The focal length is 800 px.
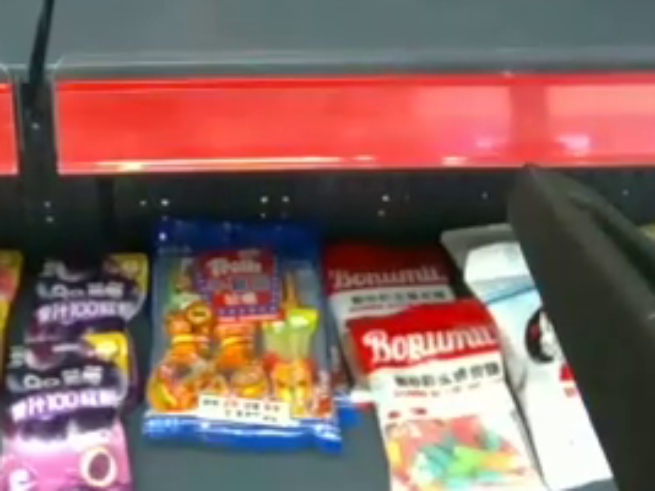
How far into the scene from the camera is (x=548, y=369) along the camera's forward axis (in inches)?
29.19

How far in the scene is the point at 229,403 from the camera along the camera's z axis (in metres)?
0.669

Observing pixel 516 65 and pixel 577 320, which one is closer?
pixel 577 320

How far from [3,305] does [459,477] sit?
0.426 metres

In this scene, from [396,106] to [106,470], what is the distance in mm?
417

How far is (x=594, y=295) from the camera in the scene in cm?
11.3

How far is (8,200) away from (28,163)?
450mm

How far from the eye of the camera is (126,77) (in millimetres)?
326

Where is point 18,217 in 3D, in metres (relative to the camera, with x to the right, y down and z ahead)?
(-0.309, -0.027, 0.766)

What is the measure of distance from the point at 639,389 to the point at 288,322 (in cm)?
63.4

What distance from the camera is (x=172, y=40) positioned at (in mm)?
341

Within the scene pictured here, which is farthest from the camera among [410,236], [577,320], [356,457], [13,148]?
[410,236]

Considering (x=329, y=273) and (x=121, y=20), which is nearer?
(x=121, y=20)

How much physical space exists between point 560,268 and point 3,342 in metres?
0.669

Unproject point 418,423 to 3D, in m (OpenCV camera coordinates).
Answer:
(0.070, 0.147, 0.699)

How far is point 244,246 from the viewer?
0.777 m

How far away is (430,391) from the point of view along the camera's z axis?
0.712 metres

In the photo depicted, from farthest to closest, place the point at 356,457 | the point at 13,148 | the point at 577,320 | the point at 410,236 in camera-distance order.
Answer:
the point at 410,236
the point at 356,457
the point at 13,148
the point at 577,320

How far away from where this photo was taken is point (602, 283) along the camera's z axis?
0.363ft

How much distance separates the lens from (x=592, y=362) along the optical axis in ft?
0.376

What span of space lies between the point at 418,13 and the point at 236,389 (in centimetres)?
39.1

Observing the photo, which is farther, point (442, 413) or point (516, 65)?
point (442, 413)

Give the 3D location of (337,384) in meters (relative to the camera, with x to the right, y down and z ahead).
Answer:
(0.005, 0.121, 0.718)
